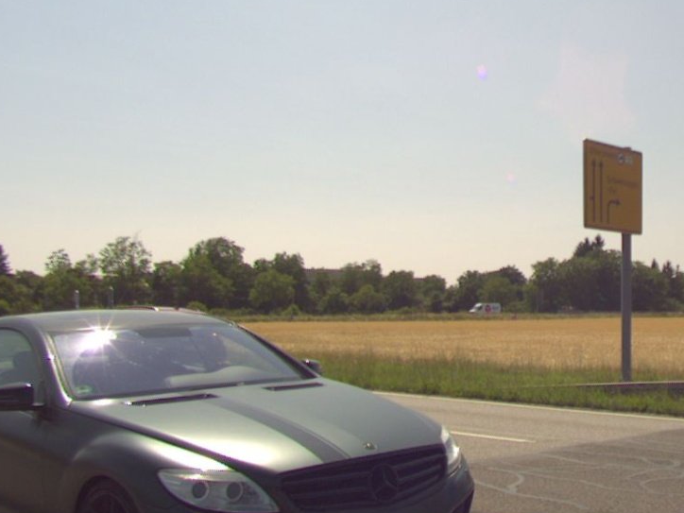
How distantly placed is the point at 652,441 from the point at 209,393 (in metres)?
6.56

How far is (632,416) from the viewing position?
45.1 ft

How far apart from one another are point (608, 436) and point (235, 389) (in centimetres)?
651

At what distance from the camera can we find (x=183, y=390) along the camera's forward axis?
619 centimetres

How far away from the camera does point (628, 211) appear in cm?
1988

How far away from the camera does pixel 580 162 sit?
1842cm

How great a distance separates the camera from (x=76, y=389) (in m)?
7.57

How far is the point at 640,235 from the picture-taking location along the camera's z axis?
787 inches

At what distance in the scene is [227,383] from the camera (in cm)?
652

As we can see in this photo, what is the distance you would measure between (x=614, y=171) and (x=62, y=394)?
14663 millimetres

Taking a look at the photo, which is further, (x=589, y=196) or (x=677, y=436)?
(x=589, y=196)

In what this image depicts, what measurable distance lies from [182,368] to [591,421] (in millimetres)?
7788

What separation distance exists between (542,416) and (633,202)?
7.81 meters

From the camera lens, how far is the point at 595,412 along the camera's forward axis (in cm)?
1434

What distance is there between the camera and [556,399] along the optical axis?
15.1 metres

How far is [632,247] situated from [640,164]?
5.94ft

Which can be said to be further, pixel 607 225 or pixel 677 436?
pixel 607 225

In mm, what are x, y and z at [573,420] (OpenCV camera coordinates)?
(3327, 2294, 13156)

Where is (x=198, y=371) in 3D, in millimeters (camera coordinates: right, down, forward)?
(-974, 798, 7016)

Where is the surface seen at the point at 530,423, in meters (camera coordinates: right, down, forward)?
(2.59, 2.23, 12.69)
